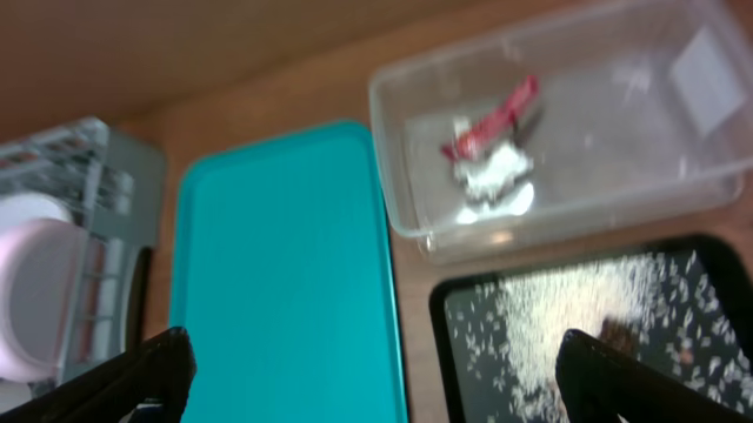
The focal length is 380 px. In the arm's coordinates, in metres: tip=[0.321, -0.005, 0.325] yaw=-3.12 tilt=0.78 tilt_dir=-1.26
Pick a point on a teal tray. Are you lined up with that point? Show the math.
Teal tray: pixel (284, 309)
Spot straight below the gripper: (460, 338)
Error right in the image ≈ -0.211 m
Error up in the image ≈ 0.033 m
Image right, in the arm's axes = (cos(yaw), sin(yaw)) = (cos(-3.12), sin(-3.12)) = (-1.000, -0.022)
Image up, in the arm's axes = (-sin(yaw), cos(yaw)) = (0.022, -1.000)
Move = error right * image right + error up * image up = -0.211 * (-1.000, -0.022) + 0.033 * (0.022, -1.000) = (0.212, -0.028) m
New position = tip + move = (0.321, -0.005) + (0.212, -0.028) = (0.533, -0.033) m
Length of the move = sqrt(0.212^2 + (-0.028)^2) = 0.214 m
Lined up (within 0.02 m)? 0.214 >= 0.02, so no
